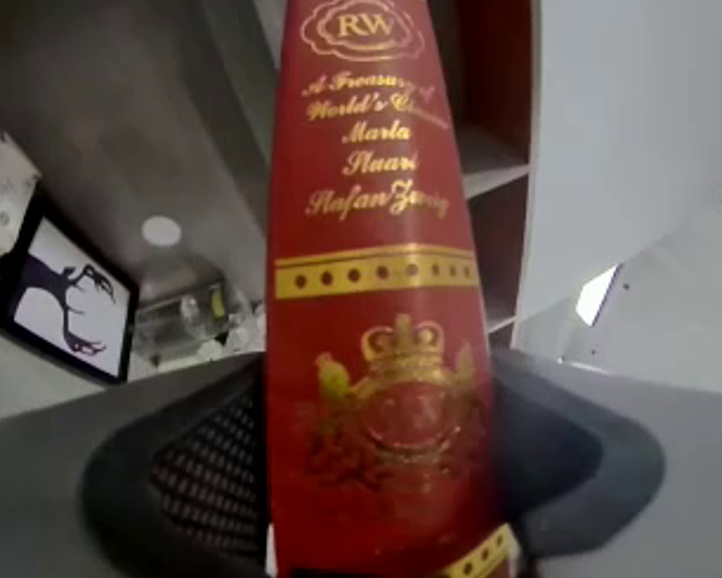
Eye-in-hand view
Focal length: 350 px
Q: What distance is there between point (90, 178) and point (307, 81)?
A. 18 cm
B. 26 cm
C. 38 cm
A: C
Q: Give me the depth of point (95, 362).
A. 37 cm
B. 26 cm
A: A
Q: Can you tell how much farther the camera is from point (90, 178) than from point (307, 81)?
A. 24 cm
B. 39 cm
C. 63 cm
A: A
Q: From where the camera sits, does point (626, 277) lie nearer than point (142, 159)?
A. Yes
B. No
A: B
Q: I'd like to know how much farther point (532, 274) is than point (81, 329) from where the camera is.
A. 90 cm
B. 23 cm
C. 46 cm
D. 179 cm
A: C
